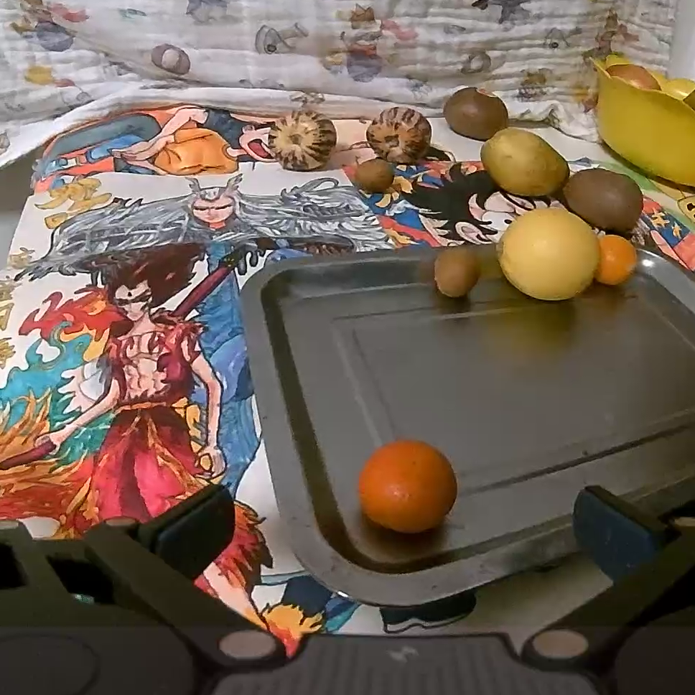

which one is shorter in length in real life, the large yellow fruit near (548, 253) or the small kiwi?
small kiwi
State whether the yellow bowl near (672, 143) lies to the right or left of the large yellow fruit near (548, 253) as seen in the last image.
right
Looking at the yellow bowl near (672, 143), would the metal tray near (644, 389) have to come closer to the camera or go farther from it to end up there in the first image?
farther
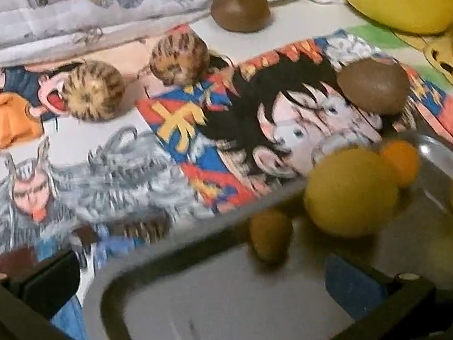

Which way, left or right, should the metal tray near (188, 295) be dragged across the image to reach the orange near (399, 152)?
right
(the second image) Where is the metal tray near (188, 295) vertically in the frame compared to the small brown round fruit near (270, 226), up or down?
down
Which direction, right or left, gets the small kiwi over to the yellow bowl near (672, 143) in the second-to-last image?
right
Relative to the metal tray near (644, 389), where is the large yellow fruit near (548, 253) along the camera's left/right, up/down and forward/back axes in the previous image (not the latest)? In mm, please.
left: 48, then up: 76, then forward: 22
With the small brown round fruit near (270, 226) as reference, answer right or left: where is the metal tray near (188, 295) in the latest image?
left
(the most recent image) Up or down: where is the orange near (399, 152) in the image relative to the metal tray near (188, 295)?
up
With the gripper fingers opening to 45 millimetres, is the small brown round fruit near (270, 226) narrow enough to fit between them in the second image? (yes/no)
yes
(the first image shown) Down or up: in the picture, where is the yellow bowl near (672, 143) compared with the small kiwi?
up
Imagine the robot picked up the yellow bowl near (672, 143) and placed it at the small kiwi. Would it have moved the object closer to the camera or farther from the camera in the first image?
closer
